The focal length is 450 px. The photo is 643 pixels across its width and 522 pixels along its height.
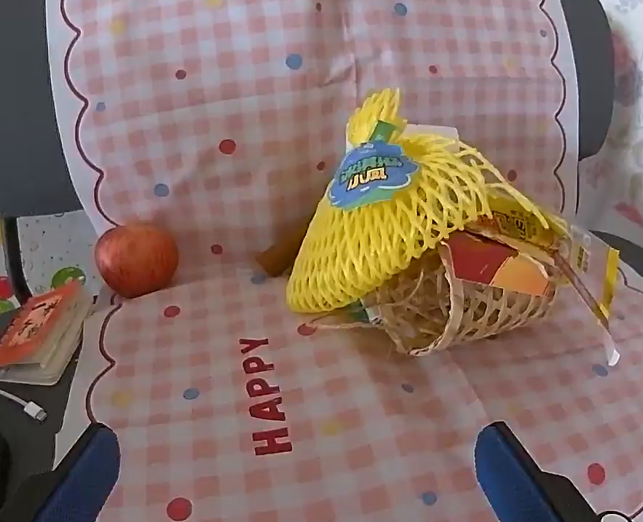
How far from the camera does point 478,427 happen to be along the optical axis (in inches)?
10.24

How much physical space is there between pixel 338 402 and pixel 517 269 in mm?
142

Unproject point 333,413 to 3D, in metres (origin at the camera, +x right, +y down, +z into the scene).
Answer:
(0.009, 0.096, 0.273)

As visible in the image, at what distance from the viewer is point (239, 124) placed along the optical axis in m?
0.392

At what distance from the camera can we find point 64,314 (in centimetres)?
33.4

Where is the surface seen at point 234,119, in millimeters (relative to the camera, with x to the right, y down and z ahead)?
(-77, -129, 389)

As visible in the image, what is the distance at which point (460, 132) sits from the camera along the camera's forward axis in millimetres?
468

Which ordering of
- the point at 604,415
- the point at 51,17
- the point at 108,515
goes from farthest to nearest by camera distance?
1. the point at 51,17
2. the point at 604,415
3. the point at 108,515

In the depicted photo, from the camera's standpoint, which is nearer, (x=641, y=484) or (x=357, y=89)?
(x=641, y=484)

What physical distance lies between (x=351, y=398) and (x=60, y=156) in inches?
13.37

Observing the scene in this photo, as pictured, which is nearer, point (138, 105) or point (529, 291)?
point (529, 291)

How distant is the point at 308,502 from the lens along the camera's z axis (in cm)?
22.1

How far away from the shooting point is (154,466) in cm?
24.2

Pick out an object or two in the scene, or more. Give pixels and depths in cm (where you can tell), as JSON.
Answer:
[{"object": "small book", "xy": [40, 336], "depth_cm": 30.6}, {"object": "red apple", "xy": [136, 260], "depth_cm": 38.6}, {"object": "yellow foam net", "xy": [393, 216]}, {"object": "pink checked sheet", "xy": [291, 500], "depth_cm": 22.3}, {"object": "small woven basket", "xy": [466, 311], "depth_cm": 27.3}, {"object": "white cable", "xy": [27, 406]}]

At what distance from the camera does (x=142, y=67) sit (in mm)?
358

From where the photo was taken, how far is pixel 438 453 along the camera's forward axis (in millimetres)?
244

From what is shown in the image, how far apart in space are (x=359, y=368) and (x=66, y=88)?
0.355 meters

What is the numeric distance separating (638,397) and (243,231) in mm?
399
